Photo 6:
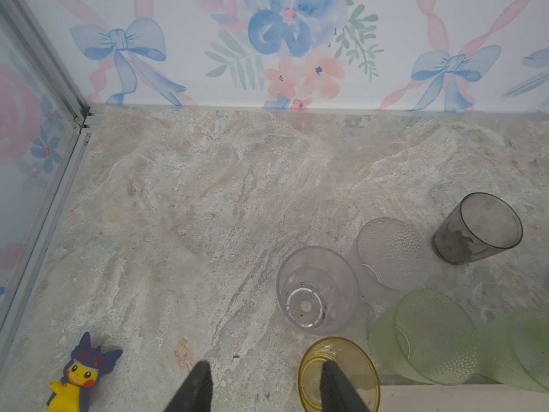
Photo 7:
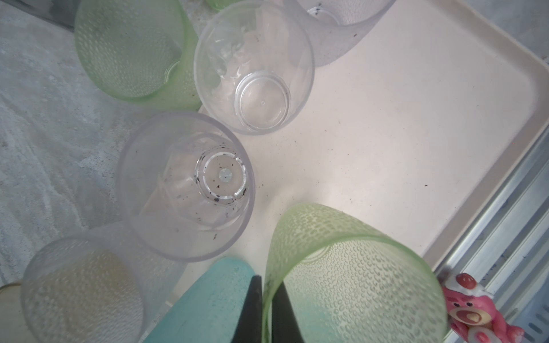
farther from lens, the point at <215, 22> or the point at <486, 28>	The point at <486, 28>.
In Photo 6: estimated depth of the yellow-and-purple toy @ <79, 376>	26.1 centimetres.
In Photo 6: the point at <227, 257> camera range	36.9 centimetres.
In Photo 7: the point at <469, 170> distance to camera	18.8 centimetres.
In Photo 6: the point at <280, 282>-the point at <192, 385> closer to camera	The point at <192, 385>.
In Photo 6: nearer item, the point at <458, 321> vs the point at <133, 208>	The point at <458, 321>.
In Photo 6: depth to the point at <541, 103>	56.9 centimetres.
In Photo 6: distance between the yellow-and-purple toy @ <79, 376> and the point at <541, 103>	88.1 centimetres.
